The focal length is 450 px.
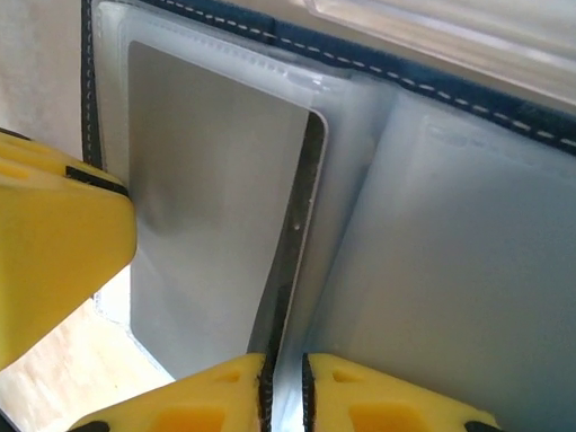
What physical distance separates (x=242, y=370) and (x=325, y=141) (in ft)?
0.145

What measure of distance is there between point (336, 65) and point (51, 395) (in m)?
0.218

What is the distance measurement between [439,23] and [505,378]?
5.2 cm

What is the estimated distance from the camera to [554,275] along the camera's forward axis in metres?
0.054

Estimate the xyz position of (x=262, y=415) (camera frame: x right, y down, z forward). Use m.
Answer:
(-0.005, 0.040, 0.089)

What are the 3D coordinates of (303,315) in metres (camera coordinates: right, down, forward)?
(0.003, 0.018, 0.080)

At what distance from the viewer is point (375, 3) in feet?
0.231

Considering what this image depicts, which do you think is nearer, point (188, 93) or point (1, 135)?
point (188, 93)

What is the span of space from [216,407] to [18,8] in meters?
0.138

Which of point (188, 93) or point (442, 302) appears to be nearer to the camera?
point (442, 302)

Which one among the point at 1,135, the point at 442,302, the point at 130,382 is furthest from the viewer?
the point at 130,382

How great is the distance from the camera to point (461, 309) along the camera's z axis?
6.2 centimetres

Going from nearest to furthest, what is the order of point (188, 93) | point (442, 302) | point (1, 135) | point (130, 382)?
point (442, 302) → point (188, 93) → point (1, 135) → point (130, 382)

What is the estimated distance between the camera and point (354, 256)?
7.0cm

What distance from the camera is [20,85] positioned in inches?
5.89

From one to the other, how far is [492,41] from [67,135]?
126mm

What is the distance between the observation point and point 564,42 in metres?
0.057

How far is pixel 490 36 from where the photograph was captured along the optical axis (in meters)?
0.062

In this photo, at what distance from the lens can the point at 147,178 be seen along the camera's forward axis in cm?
10.2

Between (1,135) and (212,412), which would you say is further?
(1,135)

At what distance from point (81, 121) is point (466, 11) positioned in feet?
0.350

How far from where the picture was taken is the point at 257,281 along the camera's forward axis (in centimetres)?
8.5

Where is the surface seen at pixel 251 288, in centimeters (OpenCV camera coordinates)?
(-0.7, 1.4, 8.6)
